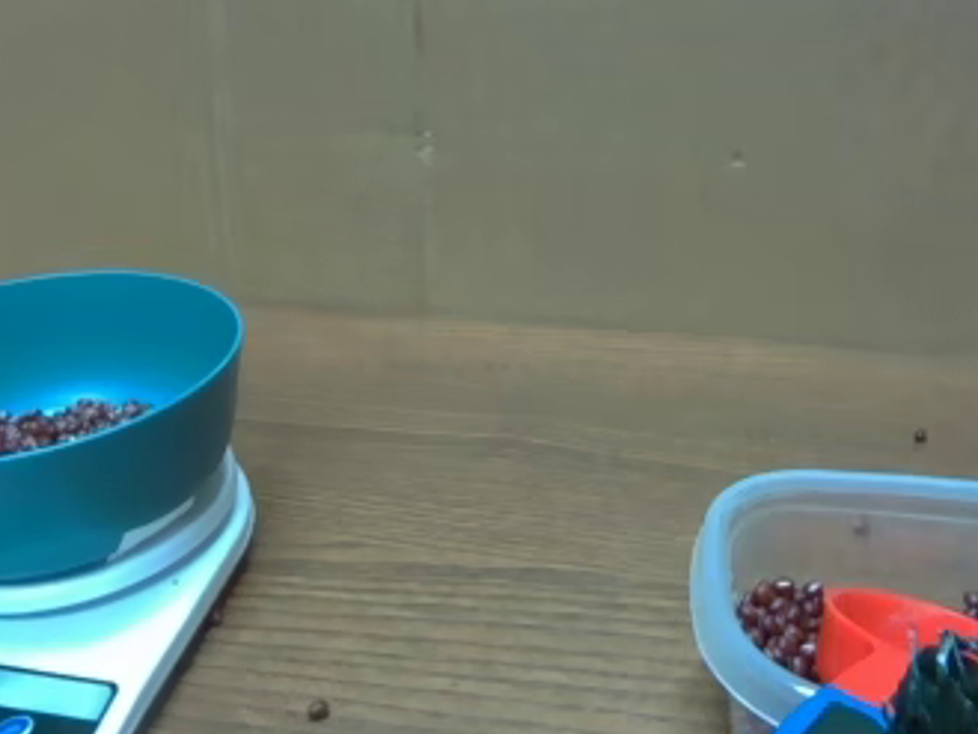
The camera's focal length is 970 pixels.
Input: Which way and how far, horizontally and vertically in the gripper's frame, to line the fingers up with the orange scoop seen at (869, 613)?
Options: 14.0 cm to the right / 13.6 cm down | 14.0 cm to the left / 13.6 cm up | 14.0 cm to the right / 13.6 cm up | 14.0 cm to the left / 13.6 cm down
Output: 14.0 cm to the right / 13.6 cm down
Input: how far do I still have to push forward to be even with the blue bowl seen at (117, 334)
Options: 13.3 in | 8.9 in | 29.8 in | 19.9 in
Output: 13.3 in
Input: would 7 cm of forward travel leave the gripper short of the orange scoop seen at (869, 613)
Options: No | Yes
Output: Yes
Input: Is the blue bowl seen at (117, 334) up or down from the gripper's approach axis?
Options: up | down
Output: down
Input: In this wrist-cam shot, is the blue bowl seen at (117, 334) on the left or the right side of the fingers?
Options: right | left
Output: left
